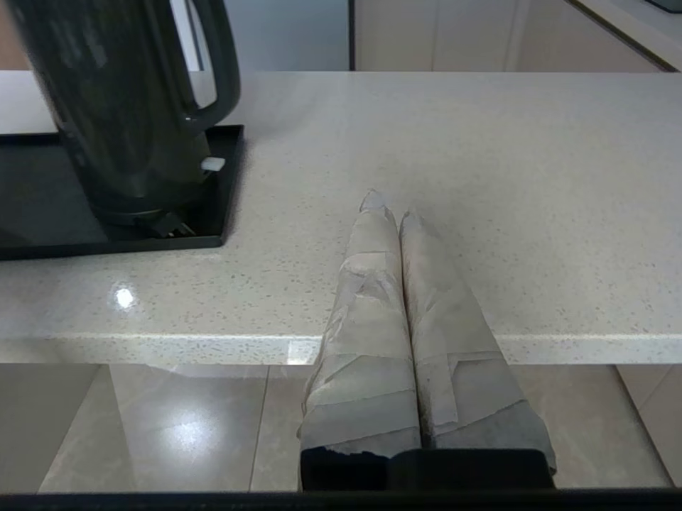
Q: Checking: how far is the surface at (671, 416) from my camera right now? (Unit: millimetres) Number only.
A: 1038
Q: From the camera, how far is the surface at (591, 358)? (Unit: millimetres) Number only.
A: 374
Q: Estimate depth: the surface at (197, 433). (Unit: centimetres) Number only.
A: 121.1
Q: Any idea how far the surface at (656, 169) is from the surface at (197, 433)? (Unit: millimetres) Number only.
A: 1167
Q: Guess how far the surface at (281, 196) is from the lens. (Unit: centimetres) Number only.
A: 49.6
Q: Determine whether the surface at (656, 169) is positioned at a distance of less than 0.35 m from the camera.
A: No.
